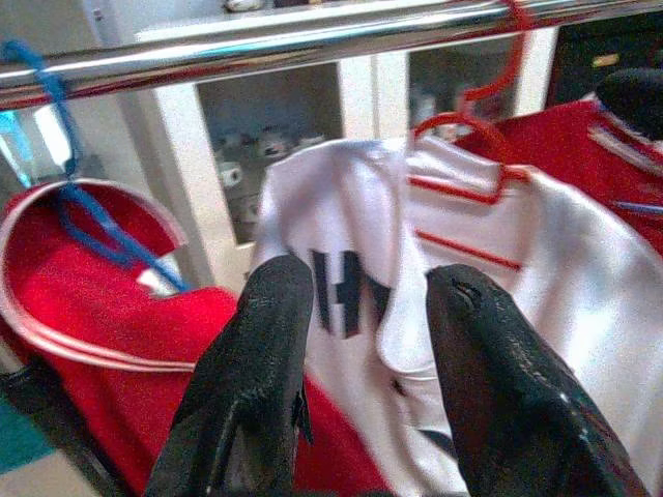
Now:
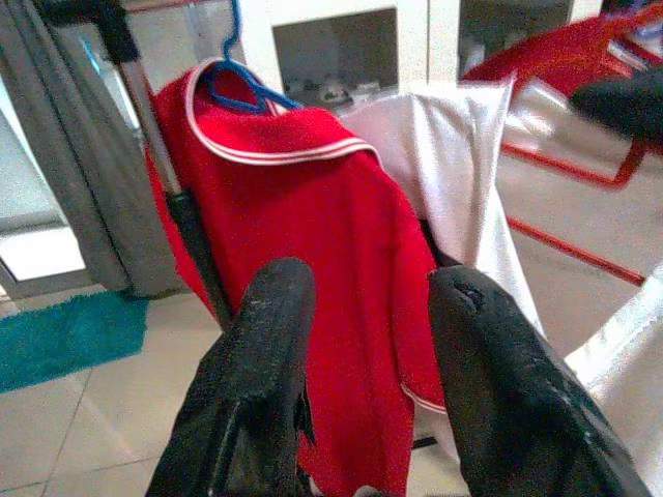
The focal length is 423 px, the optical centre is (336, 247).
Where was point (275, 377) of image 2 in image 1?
on the gripper
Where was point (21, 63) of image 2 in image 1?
out of view
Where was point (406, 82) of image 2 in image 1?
[355, 139]
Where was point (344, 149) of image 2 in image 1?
hidden
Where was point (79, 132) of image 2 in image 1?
out of view
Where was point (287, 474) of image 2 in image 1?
on the gripper
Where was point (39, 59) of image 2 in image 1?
out of view
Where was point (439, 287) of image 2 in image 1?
on the gripper
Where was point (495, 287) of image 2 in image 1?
on the gripper
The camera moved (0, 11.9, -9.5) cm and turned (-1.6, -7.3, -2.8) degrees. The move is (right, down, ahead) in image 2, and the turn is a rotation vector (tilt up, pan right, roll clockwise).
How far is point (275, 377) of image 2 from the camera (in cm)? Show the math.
Match in image 1: it moves with the camera, so can't triangulate
Depth by eye ≈ 6.1 cm
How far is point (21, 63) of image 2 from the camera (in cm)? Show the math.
Match in image 1: out of view, so can't triangulate
Depth by eye ≈ 91.9 cm
